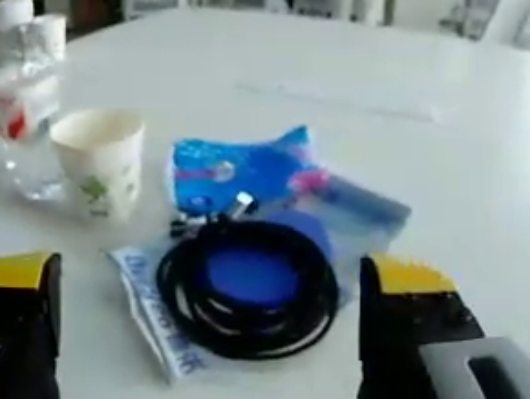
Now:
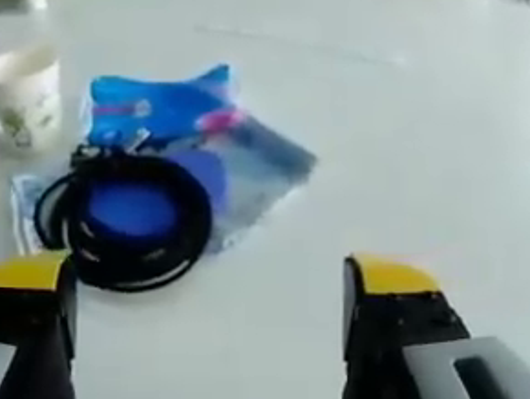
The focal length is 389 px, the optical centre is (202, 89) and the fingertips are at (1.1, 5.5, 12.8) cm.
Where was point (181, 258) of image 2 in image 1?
[314, 325]
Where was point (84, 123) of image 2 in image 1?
[170, 189]
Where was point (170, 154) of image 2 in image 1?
[273, 218]
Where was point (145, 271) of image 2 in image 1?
[278, 339]
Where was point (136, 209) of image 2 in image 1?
[256, 277]
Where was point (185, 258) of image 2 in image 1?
[318, 325]
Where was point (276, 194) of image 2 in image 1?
[380, 249]
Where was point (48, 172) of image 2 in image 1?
[151, 245]
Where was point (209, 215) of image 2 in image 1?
[333, 278]
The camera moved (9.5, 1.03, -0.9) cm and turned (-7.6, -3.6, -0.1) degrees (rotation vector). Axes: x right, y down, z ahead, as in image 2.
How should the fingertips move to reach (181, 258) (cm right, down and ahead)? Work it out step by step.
Match in image 1: (314, 325)
Lens distortion: too large to triangulate
Depth: about 21.0 cm
Right of the camera: about -1.2 cm
Down from the camera: about 9.8 cm
From the fingertips = (right, down, depth) - fingertips = (-1.2, 9.8, 21.0) - (1.1, 5.5, 12.8) = (-2.3, 4.3, 8.2) cm
Between the fingers? no
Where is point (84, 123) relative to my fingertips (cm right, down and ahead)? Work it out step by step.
Match in image 1: (170, 189)
Lens distortion: small
Corrected for the turn = (170, 189) rotated by (7.6, 3.6, 0.1) degrees = (195, 135)
Parallax in x = 195 - 84 = 111 px
Pixels from centre = 195 - 202 = -7 px
Depth = (focal length * move right - pixels from centre * move ahead) / parallax = (389 * 9.5 - (-7) * (-0.9)) / 111 = (3695.5 - 6.3) / 111 = 3689.2 / 111 = 33.2 cm
Right of the camera: about -10.4 cm
Down from the camera: about 3.0 cm
From the fingertips = (right, down, depth) - fingertips = (-10.4, 3.0, 33.2) - (1.1, 5.5, 12.8) = (-11.5, -2.5, 20.4) cm
Between the fingers? no
